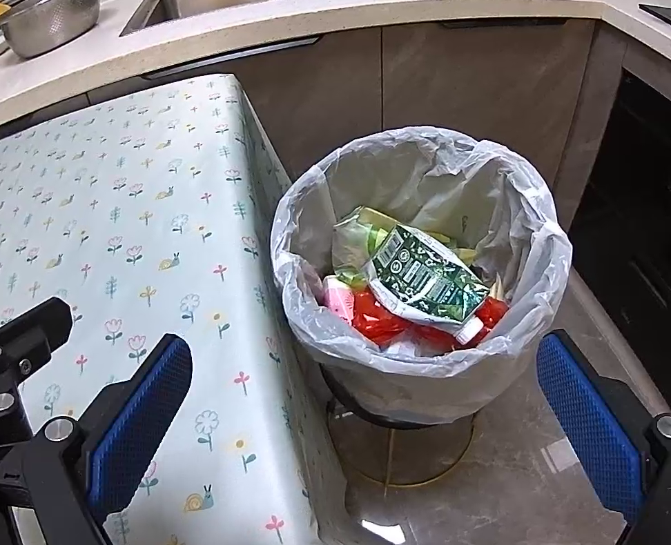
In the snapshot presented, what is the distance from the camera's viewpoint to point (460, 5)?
601 millimetres

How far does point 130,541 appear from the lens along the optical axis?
203 mm

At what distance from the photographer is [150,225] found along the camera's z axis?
1.232 ft

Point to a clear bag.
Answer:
(533, 239)

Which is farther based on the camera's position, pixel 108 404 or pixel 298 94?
pixel 298 94

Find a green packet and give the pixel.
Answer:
[421, 276]

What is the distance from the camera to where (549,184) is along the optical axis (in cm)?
104.6

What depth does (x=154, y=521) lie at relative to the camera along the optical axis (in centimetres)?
21.2

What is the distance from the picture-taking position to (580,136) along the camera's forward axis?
88.6cm

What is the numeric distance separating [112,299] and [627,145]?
0.97m

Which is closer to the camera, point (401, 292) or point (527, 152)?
point (401, 292)

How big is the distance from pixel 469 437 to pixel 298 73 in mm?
858

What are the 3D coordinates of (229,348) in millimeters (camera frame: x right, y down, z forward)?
(-73, 54, 288)

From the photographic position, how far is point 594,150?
0.86 metres

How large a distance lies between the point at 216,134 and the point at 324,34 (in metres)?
0.29

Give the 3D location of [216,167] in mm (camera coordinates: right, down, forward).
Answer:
(-124, -105, 421)

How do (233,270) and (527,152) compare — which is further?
(527,152)

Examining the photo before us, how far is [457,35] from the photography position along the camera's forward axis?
2.164 ft

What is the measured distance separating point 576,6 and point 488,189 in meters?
0.59
